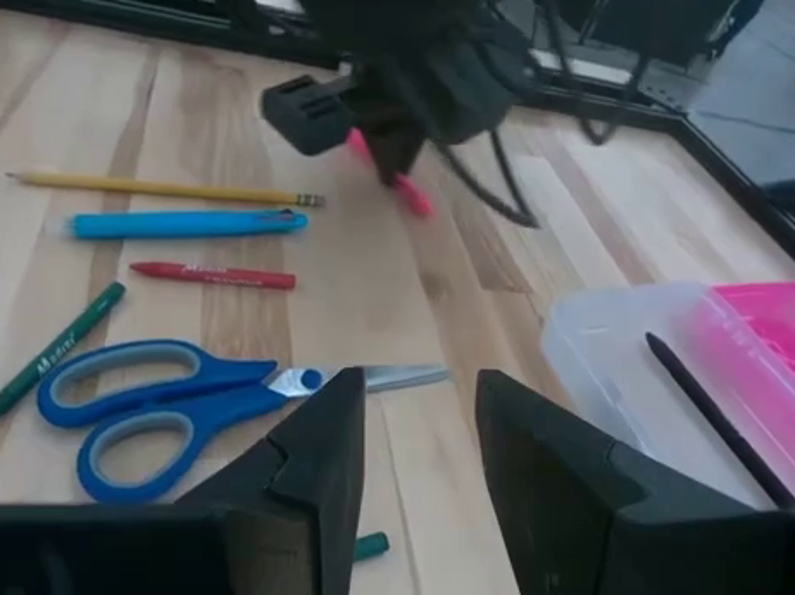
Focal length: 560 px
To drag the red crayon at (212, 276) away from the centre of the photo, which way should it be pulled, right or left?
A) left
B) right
A
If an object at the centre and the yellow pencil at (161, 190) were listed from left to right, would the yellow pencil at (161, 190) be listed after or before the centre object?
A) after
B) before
B
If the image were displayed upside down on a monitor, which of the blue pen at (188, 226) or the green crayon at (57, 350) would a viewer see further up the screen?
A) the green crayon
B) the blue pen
A
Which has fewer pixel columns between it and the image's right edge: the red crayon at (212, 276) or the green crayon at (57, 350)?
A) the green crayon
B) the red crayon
B
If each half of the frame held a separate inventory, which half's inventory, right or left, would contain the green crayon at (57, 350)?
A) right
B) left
B
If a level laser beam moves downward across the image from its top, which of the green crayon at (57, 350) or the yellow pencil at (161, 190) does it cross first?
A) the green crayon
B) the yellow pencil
B
